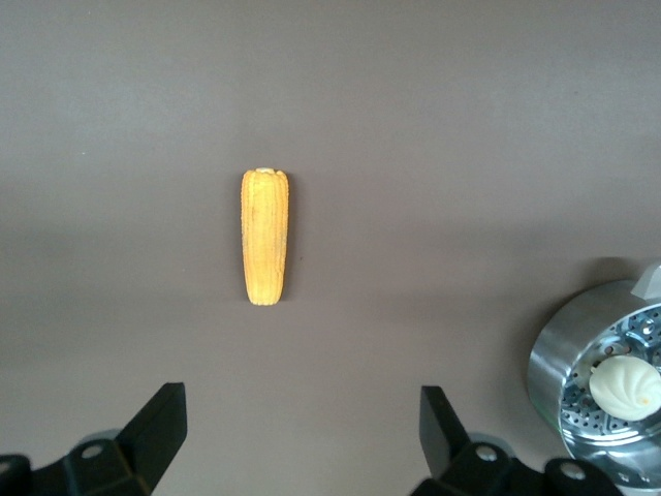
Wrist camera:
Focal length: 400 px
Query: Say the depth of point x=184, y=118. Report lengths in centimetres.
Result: 44.6
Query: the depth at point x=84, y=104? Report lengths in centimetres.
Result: 44.3
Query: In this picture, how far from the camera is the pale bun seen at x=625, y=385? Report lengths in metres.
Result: 0.474
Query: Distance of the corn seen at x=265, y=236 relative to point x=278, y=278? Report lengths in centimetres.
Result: 5.3
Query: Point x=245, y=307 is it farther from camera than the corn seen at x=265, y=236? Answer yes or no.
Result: yes
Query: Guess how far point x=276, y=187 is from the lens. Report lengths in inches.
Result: 16.7
